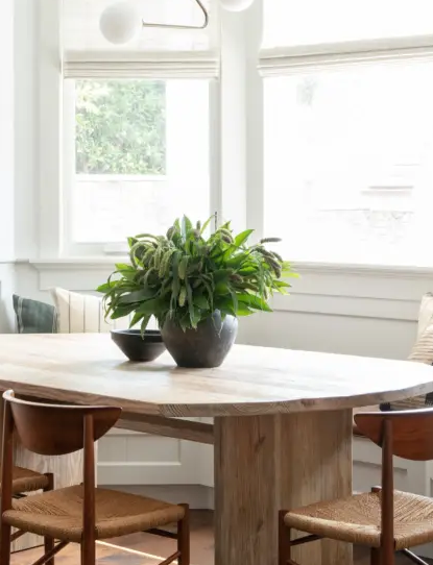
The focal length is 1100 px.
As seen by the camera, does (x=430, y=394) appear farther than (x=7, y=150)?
No

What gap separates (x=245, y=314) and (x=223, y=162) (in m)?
1.75

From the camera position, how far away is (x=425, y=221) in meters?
4.85

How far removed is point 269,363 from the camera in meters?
3.68

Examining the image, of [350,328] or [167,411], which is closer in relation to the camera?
[167,411]

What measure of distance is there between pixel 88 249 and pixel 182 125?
0.75m

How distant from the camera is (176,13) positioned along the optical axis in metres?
5.18

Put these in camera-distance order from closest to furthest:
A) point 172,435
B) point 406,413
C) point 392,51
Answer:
point 406,413 < point 172,435 < point 392,51

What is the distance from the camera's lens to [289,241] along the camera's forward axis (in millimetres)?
5232

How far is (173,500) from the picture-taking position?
4.98 metres

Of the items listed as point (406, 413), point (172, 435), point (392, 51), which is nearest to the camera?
point (406, 413)

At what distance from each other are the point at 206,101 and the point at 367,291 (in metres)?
1.22

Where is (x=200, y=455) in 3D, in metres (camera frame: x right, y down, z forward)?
(-0.07, 0.79, 5.07)

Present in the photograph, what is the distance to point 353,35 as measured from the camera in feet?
16.2

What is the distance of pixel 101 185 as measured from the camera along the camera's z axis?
530cm

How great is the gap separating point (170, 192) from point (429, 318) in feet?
4.77

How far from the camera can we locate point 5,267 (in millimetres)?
5216

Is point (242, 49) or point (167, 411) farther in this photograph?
point (242, 49)

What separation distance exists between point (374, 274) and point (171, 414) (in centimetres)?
211

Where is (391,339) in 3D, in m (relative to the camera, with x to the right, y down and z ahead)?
(0.77, 0.25, 4.83)

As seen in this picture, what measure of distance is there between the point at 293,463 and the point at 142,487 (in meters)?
1.83

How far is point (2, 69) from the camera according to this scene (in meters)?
5.19

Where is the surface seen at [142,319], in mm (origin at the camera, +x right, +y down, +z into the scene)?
(-241, 120, 3587)
